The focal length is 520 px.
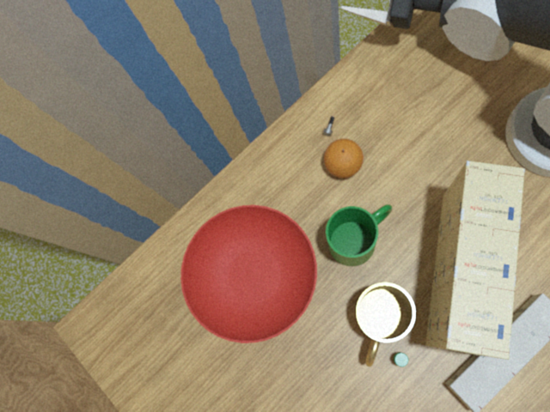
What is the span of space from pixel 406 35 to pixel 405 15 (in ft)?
0.416

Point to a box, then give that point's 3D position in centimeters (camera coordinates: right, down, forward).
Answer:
(524, 345), at (33.3, 18.6, 67.3)

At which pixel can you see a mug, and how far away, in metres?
(354, 233), 0.777 metres

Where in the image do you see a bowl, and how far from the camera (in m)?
[248,274], 0.785 m

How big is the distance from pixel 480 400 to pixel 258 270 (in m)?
0.355

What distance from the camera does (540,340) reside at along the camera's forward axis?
2.202ft

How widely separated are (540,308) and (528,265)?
0.075 m

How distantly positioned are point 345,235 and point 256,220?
0.450ft

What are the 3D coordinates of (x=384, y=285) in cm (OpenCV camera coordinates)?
(14.7, 10.6, 68.5)

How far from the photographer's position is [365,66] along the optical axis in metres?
0.845

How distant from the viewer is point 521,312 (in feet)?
2.288

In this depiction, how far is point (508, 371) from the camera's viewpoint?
66.8 cm

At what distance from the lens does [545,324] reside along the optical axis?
67.5 centimetres

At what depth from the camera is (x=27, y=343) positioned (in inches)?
28.06

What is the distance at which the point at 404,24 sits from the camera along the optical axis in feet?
2.486

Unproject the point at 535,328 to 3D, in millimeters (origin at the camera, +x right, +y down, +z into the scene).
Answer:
(350, 164, 676)

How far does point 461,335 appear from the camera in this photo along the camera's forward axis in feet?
1.861
